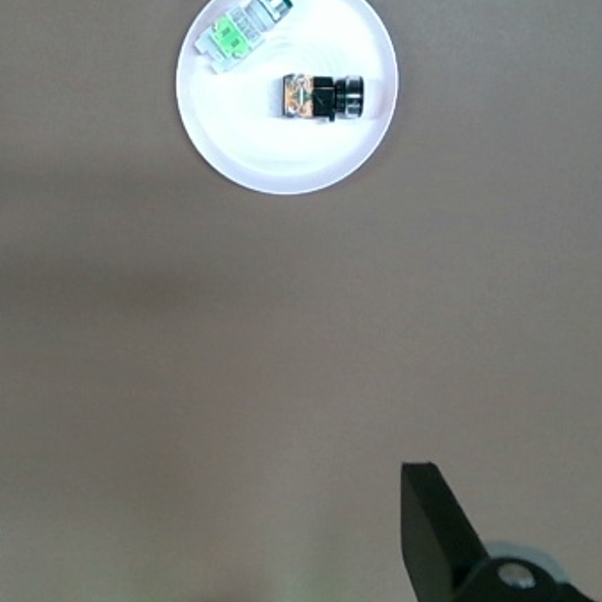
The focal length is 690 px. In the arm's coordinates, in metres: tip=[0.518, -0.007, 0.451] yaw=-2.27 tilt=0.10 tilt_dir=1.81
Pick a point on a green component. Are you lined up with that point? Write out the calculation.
Green component: at (228, 38)
Going straight down, the gripper lands at: (256, 192)
Offset right in the picture ≈ -0.019 m
Offset up in the picture ≈ 0.130 m
Picture right, in the arm's axes = (cos(yaw), sin(yaw)) = (cos(-2.27), sin(-2.27)) = (-0.644, -0.765)
Picture up, in the arm's axes = (-sin(yaw), cos(yaw)) = (0.765, -0.644)
Move = offset right × picture right + offset up × picture up = -0.019 × (-0.644, -0.765) + 0.130 × (0.765, -0.644) = (0.112, -0.069) m
Goal = tip + move = (0.518, -0.007) + (0.112, -0.069) = (0.630, -0.076) m
Length of the move = √(0.112² + (-0.069)²) = 0.132 m
Lined up (within 0.02 m)? 0.132 ≥ 0.02, so no
